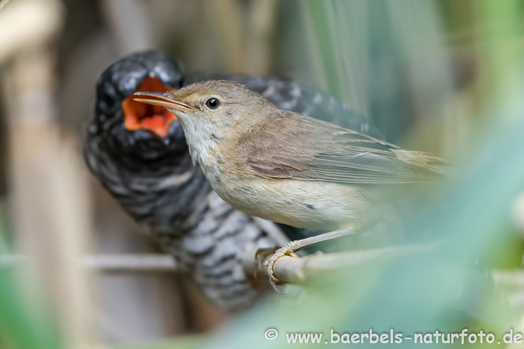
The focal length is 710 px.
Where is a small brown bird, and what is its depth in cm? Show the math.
Pixel: (287, 159)
Endpoints: (136, 99), (434, 178)
Size in pixels = sqrt((434 - 136)^2 + (178 - 99)^2) = 308 px
Real size ≈ 11.0 cm
Distance from the camera = focal length * real size / size in pixels = 710 * 11.0 / 308 = 25.4 cm
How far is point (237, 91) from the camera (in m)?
0.261
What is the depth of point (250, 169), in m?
0.248
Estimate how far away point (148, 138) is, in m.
0.363
